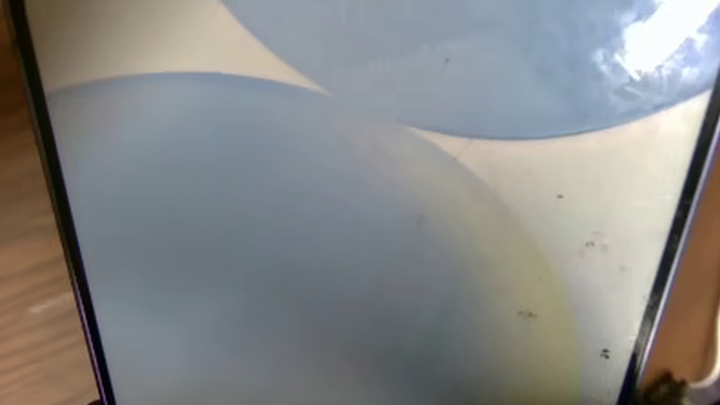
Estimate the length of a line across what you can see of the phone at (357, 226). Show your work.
True span ≈ 7.4 cm
Endpoints: (60, 228), (685, 225)
Span in the image = √((685 − 60)² + (228 − 225)²) = 625 px
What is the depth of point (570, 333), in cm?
7.6
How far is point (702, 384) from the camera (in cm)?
61.1
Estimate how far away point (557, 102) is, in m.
0.062
